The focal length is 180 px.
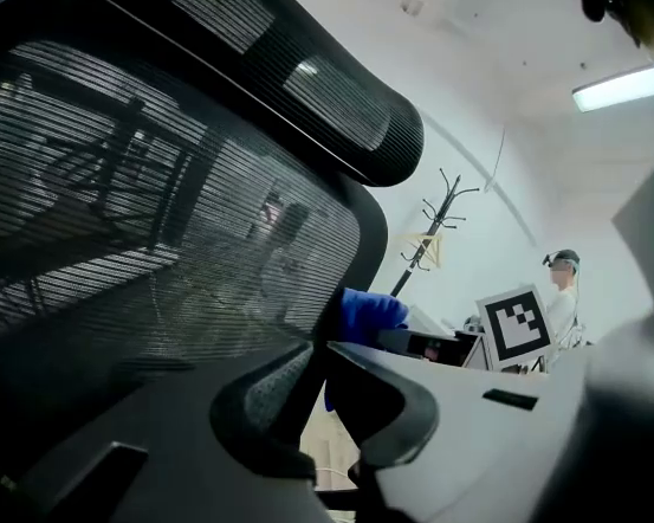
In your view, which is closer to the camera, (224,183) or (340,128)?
(224,183)

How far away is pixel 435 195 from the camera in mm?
1287

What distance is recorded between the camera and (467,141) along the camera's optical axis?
1.174 m

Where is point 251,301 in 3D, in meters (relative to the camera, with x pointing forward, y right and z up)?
(0.176, -0.079, -0.042)

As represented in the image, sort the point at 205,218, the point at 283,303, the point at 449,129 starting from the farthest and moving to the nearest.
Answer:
1. the point at 449,129
2. the point at 283,303
3. the point at 205,218

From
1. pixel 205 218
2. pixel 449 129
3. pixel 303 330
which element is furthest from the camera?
pixel 449 129

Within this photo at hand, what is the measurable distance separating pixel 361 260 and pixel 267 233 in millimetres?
163

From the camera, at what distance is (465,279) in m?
1.463

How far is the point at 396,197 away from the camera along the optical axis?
1.280m

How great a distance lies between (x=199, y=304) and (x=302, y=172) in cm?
16.0

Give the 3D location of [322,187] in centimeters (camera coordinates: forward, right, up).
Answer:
(19.2, -0.5, 8.3)

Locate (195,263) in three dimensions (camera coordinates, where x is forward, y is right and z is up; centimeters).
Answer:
(12.7, -10.8, -0.2)

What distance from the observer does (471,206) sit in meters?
1.336

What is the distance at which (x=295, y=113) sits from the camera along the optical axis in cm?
12.4

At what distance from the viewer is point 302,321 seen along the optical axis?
0.794 ft

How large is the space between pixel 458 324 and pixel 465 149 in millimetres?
1631

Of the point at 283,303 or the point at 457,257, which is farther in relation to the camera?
the point at 457,257

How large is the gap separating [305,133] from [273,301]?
0.176 metres

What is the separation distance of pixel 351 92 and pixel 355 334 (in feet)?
0.917

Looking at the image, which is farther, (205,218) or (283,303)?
(283,303)

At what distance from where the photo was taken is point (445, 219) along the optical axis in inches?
47.21

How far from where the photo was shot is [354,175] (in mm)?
189

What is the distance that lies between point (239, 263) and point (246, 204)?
5.5 centimetres
